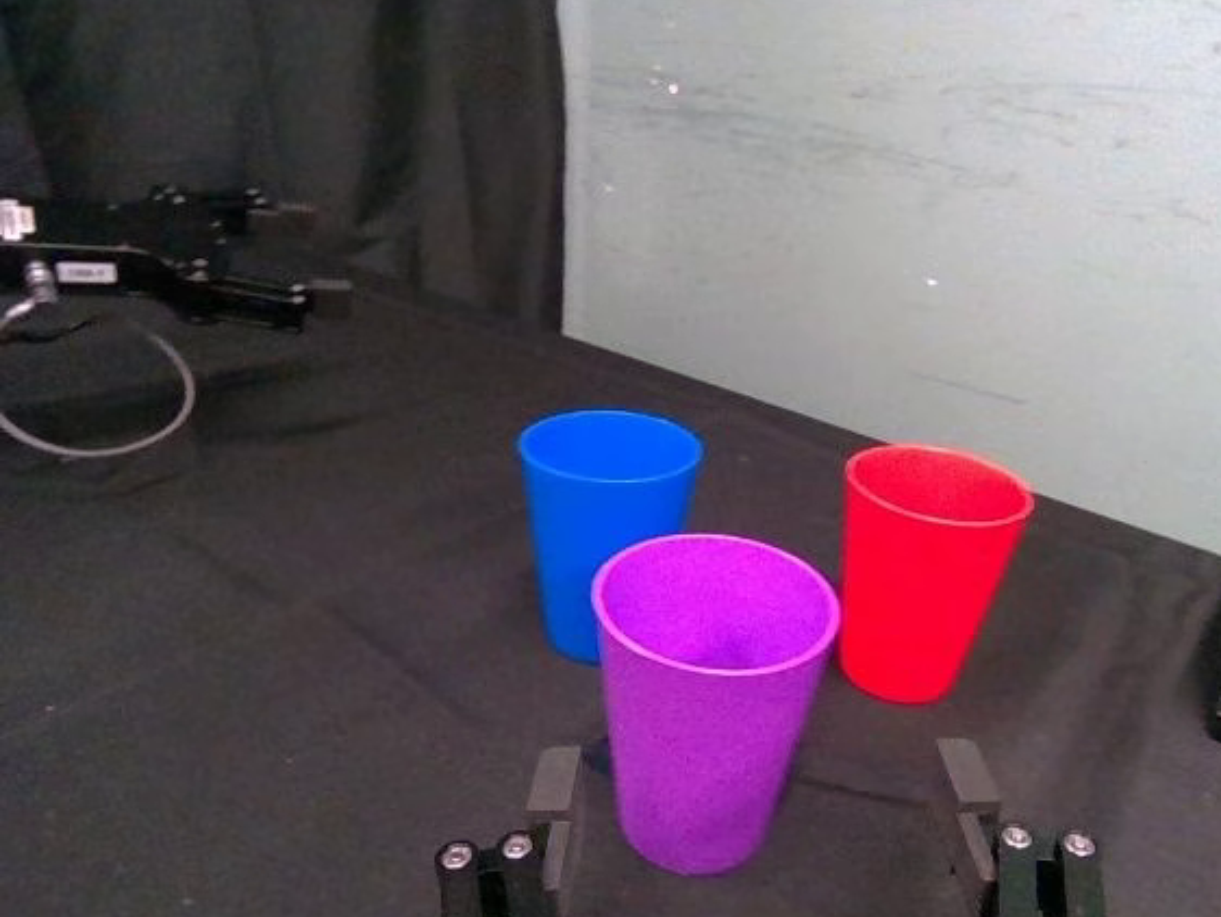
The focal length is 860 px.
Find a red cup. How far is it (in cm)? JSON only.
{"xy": [900, 603], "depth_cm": 29.4}
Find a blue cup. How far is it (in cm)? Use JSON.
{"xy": [635, 457], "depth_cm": 33.6}
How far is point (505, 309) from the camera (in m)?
1.013
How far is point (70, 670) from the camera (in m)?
0.293
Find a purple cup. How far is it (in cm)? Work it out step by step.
Position in the image: (718, 624)
Edge pixels: (707, 535), (747, 859)
Span in the image = sqrt((747 - 707)^2 + (859 - 535)^2) = 326 px
Actual span: about 9.4 cm
Depth = focal length * actual span / span in the image = 860 * 9.4 / 326 = 24.8 cm
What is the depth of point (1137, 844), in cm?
26.7
